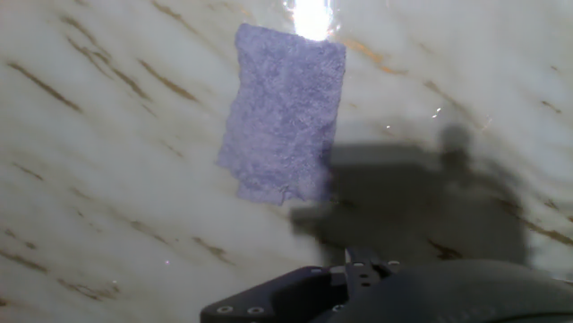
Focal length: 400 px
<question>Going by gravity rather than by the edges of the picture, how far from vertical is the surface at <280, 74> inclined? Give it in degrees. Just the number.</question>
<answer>80</answer>
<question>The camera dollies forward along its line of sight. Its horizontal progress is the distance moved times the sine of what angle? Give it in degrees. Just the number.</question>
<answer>13</answer>
